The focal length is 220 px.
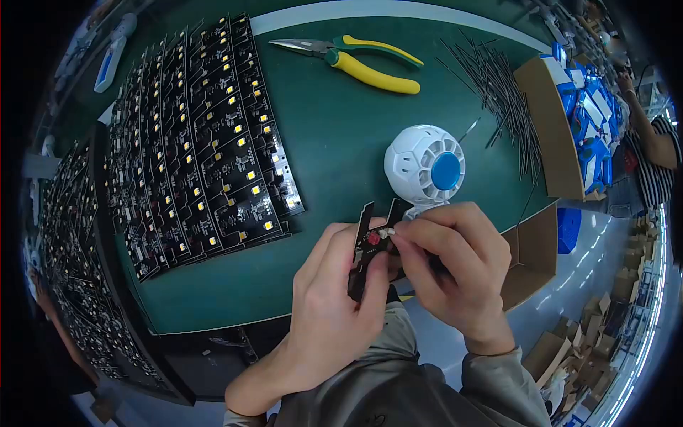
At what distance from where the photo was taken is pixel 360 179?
18.8 centimetres

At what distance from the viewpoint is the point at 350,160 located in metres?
0.183

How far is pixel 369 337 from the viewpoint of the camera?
0.134 meters

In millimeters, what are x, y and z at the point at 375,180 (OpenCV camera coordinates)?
(18, -31, 189)

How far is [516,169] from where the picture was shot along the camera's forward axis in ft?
0.720

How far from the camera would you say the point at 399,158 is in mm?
146

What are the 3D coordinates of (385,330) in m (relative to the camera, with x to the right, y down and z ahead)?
(0.053, 0.196, 0.340)

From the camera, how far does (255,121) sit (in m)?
0.159

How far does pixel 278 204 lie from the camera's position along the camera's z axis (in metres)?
0.168

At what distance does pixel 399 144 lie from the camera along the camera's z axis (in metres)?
0.148

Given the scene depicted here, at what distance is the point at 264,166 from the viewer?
0.537 feet
